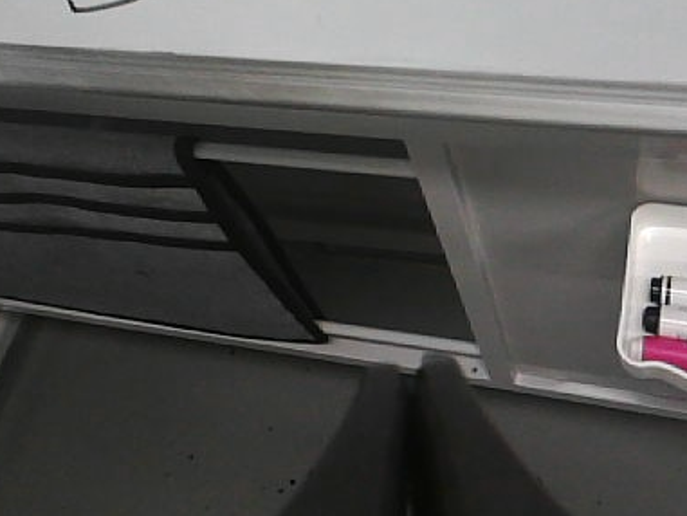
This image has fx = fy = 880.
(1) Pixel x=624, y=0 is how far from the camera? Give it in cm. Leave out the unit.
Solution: 29.4
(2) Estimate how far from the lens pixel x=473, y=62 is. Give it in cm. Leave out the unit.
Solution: 32.7
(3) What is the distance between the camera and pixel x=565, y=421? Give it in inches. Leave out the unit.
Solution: 43.6
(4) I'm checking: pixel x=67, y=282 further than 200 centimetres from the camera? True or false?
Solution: false
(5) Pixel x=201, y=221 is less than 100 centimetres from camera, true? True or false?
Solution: true
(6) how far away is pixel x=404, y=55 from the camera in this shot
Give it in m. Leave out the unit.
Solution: 0.336
